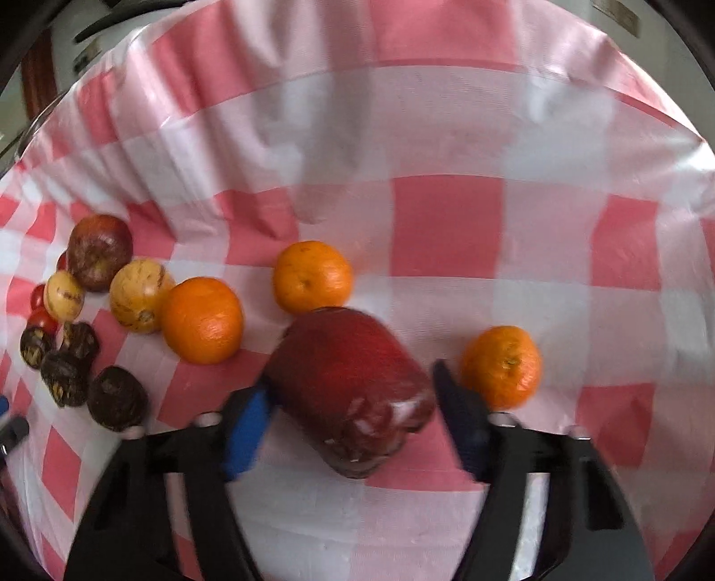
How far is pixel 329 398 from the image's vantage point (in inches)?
3.00

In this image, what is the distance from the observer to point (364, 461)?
0.238 feet

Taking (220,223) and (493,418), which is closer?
(493,418)

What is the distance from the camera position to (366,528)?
0.269 feet

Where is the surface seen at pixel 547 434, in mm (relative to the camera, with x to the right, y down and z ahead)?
(61, 44, 65)

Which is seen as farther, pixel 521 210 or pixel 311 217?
pixel 311 217

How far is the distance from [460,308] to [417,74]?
10.7cm

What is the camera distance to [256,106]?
0.093m

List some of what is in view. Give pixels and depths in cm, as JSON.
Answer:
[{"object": "red-and-white checked tablecloth", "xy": [446, 233], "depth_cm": 12.2}, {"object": "large dark red fruit", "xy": [353, 385], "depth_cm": 7.6}]

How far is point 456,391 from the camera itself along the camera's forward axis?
0.290ft

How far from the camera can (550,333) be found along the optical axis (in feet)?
0.373

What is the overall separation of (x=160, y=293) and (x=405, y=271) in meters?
0.133

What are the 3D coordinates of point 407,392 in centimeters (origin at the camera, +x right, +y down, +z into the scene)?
(1.4, 2.8, 7.7)

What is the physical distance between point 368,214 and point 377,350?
7.2 cm

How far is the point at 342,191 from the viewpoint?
0.407 ft

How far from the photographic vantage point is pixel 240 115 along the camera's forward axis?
0.318 feet

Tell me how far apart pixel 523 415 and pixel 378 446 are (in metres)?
0.086

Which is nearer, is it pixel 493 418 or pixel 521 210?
pixel 493 418
